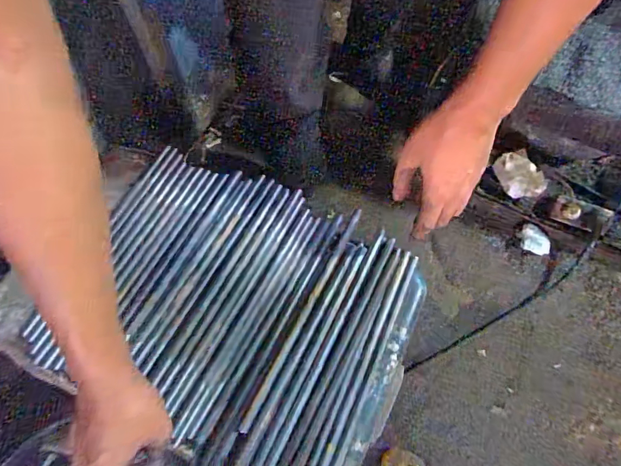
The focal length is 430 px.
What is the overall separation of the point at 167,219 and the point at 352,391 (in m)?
0.316

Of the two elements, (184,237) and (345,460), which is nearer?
(345,460)

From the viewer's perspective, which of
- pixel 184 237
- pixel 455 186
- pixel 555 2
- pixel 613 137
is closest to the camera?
pixel 555 2

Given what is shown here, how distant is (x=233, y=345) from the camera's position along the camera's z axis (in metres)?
0.494

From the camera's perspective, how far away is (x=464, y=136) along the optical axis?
370mm

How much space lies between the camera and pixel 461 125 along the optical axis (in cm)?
36.6

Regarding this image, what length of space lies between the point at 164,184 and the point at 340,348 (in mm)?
319

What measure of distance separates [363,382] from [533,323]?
0.526 m

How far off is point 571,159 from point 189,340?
0.854m

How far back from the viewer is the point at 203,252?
1.742ft

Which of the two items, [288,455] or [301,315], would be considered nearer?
[288,455]

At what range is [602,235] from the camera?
846mm

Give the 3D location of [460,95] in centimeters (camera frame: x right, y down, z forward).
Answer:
(12.4, -11.4, 35.4)

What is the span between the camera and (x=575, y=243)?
2.875 ft

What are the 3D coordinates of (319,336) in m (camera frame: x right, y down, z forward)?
(0.010, 0.119, 0.492)

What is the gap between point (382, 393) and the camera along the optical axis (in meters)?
0.493

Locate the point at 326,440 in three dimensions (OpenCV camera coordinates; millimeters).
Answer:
(17, 220, 455)

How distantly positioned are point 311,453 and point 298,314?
0.148 meters

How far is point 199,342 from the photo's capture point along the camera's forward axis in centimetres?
48.2

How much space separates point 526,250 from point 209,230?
675 millimetres

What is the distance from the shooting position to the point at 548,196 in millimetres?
923

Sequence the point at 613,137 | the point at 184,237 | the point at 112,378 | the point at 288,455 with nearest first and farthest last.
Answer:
the point at 112,378
the point at 288,455
the point at 184,237
the point at 613,137

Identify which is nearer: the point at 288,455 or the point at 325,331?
the point at 288,455
